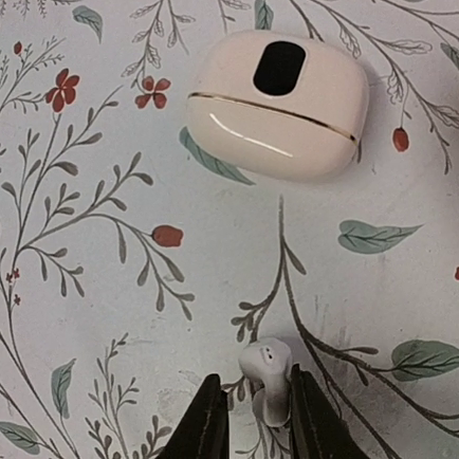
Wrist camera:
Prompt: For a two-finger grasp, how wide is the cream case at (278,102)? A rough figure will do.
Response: Looks like 5 centimeters.

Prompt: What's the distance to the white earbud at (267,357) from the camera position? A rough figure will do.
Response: It's roughly 10 centimeters from the lens.

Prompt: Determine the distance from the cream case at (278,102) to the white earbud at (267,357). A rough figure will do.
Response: Close to 7 centimeters.

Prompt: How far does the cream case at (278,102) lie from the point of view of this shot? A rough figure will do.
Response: Somewhere near 9 centimeters.

